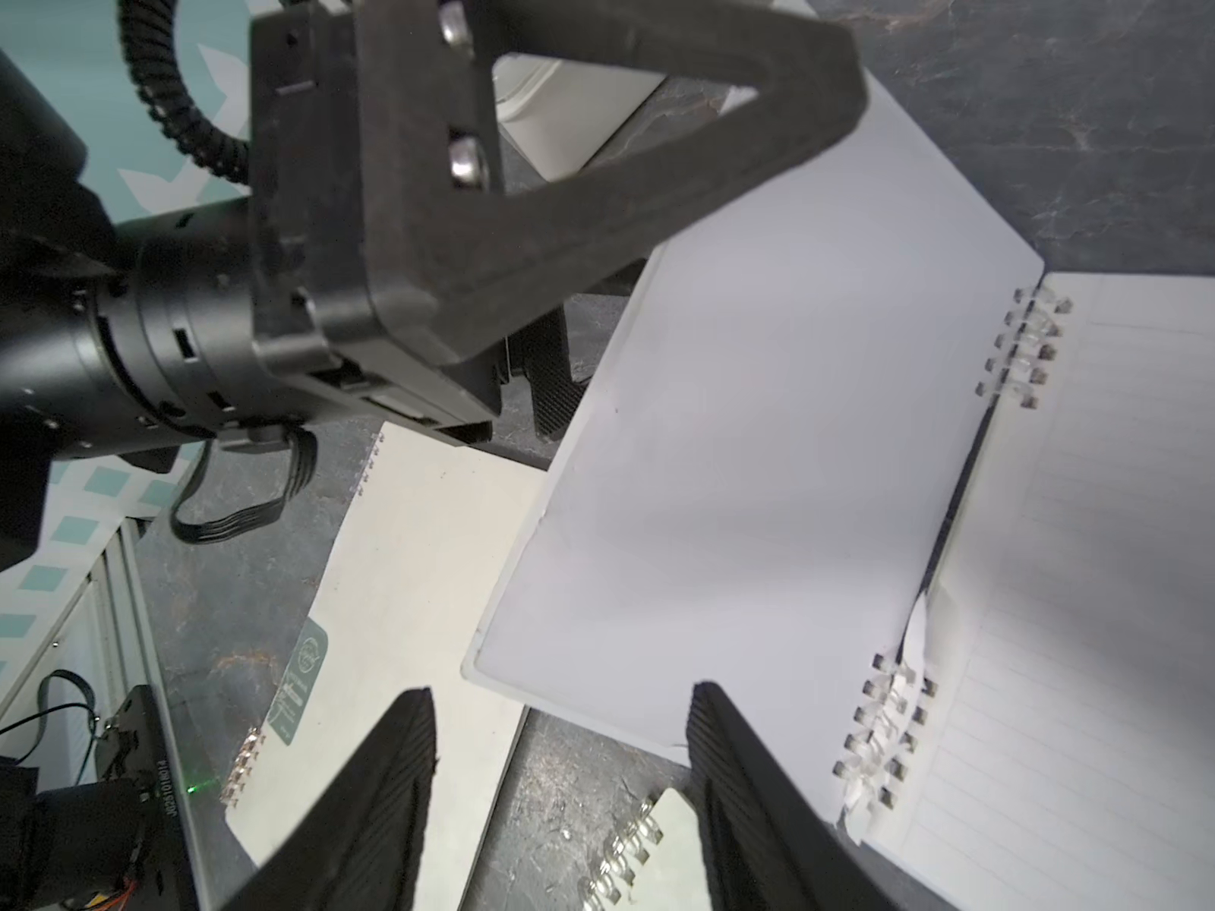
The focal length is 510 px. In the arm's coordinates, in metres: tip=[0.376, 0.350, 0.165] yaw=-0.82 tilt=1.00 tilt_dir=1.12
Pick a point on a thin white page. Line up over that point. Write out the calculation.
Thin white page: at (730, 536)
Spot straight below the gripper: (736, 717)
Offset right in the picture ≈ 0.022 m
Offset up in the picture ≈ 0.049 m
Picture right, in the arm's axes = (cos(yaw), sin(yaw)) = (cos(-0.82), sin(-0.82)) = (0.682, -0.731)
Picture up, in the arm's axes = (-sin(yaw), cos(yaw)) = (0.731, 0.682)
Move = offset right * picture right + offset up * picture up = 0.022 * (0.682, -0.731) + 0.049 * (0.731, 0.682) = (0.051, 0.017) m
Goal = tip + move = (0.376, 0.350) + (0.051, 0.017) = (0.427, 0.367) m
Distance to move = sqrt(0.051^2 + 0.017^2) = 0.054 m
Already lined up (within 0.02 m)? 0.054 >= 0.02, so no
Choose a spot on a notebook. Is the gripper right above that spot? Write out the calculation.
Notebook: at (442, 501)
Spot straight below the gripper: (736, 717)
Offset right in the picture ≈ -0.167 m
Offset up in the picture ≈ 0.112 m
Picture right, in the arm's axes = (cos(yaw), sin(yaw)) = (cos(-0.82), sin(-0.82)) = (0.682, -0.731)
Picture up, in the arm's axes = (-sin(yaw), cos(yaw)) = (0.731, 0.682)
Move = offset right * picture right + offset up * picture up = -0.167 * (0.682, -0.731) + 0.112 * (0.731, 0.682) = (-0.032, 0.198) m
Goal = tip + move = (0.376, 0.350) + (-0.032, 0.198) = (0.344, 0.548) m
Distance to move = sqrt((-0.032)^2 + 0.198^2) = 0.201 m
Lined up (within 0.02 m)? 0.201 >= 0.02, so no
